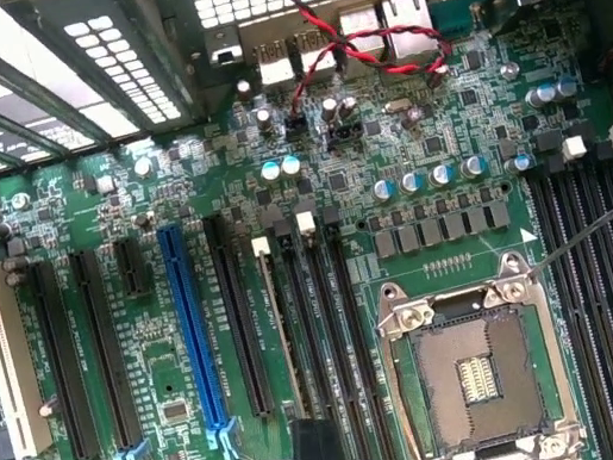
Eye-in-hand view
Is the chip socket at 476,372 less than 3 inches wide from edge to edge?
Yep

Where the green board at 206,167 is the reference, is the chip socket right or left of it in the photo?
right

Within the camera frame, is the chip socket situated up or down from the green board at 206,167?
down

